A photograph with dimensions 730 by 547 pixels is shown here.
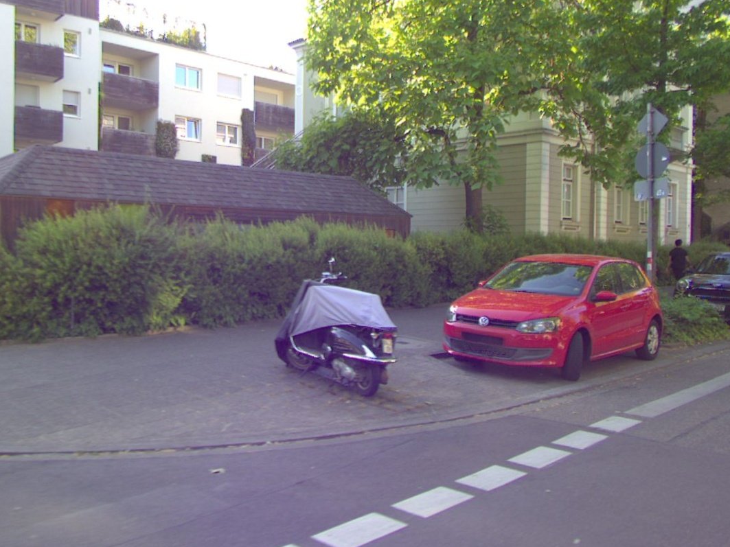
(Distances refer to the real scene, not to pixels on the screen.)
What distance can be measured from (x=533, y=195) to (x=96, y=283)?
16.4m

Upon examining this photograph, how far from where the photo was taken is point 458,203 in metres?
24.5

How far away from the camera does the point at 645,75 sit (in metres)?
12.9

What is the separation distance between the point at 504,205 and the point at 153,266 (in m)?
15.8

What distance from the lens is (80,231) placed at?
9.07 m

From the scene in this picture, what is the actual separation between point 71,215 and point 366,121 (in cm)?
1056

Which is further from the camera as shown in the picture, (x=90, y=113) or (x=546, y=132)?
(x=90, y=113)

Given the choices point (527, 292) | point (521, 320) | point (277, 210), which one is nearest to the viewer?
point (521, 320)

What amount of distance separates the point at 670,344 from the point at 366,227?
555 cm

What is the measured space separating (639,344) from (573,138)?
1506cm

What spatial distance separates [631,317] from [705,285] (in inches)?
262

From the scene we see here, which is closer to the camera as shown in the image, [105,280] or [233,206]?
[105,280]

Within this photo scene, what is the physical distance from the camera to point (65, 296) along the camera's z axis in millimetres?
9093

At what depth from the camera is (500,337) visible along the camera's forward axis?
836cm

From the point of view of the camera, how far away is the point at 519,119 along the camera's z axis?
22962 mm

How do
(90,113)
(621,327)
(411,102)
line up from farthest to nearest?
1. (90,113)
2. (411,102)
3. (621,327)

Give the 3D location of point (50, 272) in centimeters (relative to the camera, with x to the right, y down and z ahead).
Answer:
(-430, 0, 878)

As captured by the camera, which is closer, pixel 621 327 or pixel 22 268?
pixel 22 268

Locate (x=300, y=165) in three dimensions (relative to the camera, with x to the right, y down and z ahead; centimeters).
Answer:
(-181, -288, 1871)

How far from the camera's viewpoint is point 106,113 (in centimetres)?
3561

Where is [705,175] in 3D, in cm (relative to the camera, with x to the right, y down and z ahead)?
(1676, -481, 3768)

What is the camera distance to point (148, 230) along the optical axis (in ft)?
31.8

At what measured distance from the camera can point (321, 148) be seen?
716 inches
